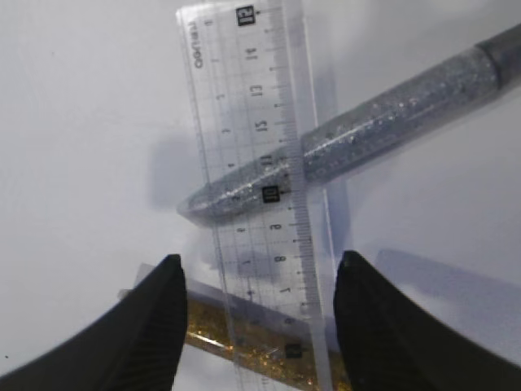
What is the vertical displacement of the silver glitter glue pen near [383, 118] from the gripper axis in the tool frame? [mm] 43 millimeters up
From the jaws, how far left or right is the silver glitter glue pen near [383, 118]? [mm] 34 millimeters right
If we only count the gripper's forward direction, how far is the silver glitter glue pen near [383, 118] from the fingertips? [mm] ~6 millimeters
What side-to-side motion aligns the claw with the gold glue pen near [232, 336]? [mm] 9 millimeters left
how far up or down should you move the gripper, in its own frame, to line up on the gold glue pen near [232, 336]? [mm] 26 millimeters down
